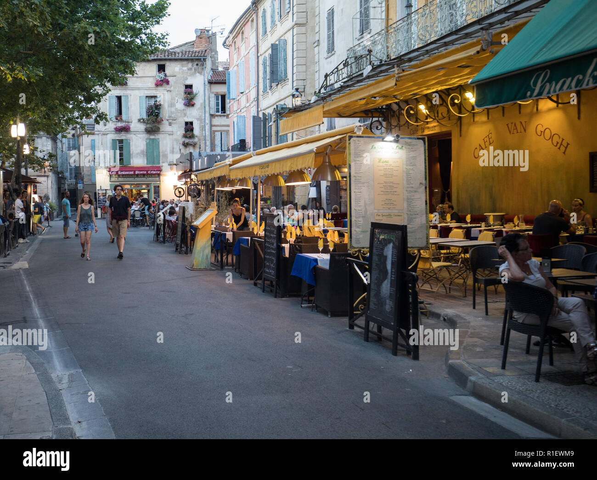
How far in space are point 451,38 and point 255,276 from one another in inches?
222

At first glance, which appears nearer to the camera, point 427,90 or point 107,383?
point 107,383

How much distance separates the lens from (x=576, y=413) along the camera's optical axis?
4641 mm

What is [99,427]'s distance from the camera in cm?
463

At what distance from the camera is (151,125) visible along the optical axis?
54219mm

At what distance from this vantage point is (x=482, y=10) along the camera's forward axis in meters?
13.0

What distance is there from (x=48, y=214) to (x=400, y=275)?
3926 cm

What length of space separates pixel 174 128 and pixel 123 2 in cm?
3414

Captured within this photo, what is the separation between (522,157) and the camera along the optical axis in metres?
15.0

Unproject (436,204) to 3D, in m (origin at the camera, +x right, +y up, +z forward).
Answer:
(4.07, 1.03, 19.05)

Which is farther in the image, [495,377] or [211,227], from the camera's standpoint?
[211,227]

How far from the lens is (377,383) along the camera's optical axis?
19.0 ft

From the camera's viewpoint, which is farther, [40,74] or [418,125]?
[418,125]

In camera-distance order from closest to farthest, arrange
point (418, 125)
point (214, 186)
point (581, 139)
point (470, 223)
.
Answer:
1. point (581, 139)
2. point (470, 223)
3. point (418, 125)
4. point (214, 186)

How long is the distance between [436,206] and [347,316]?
10.2 meters

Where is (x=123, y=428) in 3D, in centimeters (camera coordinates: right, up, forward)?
(-124, -133, 457)

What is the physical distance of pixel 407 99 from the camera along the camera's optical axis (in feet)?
57.6

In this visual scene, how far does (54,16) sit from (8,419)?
14.0m

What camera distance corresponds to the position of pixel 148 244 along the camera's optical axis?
75.5 ft

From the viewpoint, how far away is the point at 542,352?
5492 mm

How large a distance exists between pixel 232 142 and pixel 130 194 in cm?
1465

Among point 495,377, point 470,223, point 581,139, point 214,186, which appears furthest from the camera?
point 214,186

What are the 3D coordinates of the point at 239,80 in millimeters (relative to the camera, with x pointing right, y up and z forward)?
(-3673, 10012, 40656)
